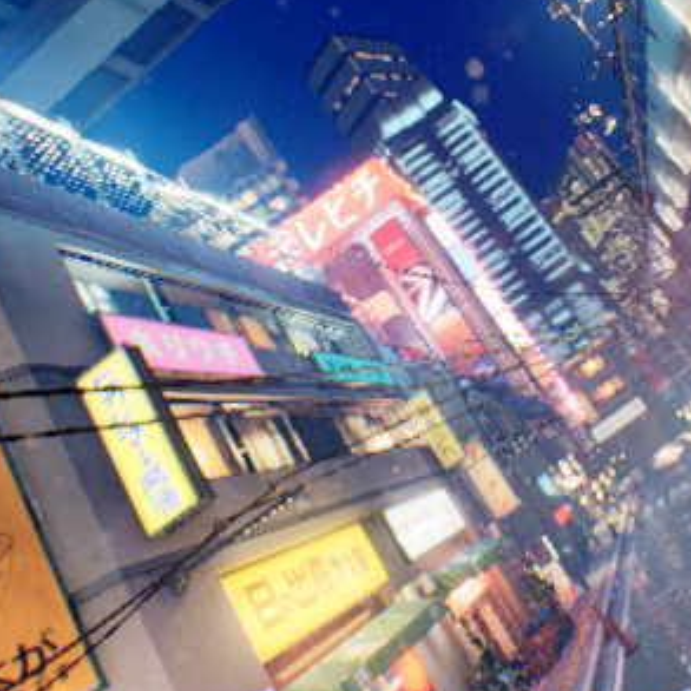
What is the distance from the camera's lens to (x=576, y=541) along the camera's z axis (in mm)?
34709

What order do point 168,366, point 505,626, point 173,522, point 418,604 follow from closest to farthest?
point 173,522, point 168,366, point 418,604, point 505,626

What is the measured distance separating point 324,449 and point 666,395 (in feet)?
219

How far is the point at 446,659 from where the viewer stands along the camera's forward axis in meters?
16.9

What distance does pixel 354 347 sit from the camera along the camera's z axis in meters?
25.9

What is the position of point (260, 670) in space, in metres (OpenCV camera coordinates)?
(-1.00, 4.23, 11.22)

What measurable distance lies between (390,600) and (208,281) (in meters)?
7.85

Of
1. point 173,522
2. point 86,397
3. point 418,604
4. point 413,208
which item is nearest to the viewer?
point 173,522

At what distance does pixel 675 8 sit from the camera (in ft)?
51.5

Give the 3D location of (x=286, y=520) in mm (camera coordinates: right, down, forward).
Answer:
(-890, 2931, 14210)

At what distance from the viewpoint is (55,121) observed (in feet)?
97.2

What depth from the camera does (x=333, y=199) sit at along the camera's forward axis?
63605 millimetres

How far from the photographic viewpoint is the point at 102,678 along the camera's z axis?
31.1 feet

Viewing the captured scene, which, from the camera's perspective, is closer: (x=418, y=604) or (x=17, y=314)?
(x=17, y=314)

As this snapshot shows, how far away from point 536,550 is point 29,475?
2615cm

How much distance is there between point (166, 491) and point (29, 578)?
5.99 feet

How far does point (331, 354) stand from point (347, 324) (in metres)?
4.07

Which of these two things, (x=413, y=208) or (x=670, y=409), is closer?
(x=413, y=208)

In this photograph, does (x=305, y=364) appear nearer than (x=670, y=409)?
Yes

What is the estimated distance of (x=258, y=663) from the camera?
11263mm

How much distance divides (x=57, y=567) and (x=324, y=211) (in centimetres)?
5584

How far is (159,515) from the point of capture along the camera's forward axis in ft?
35.8

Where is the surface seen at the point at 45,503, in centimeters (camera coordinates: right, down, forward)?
(-352, 180, 1031)
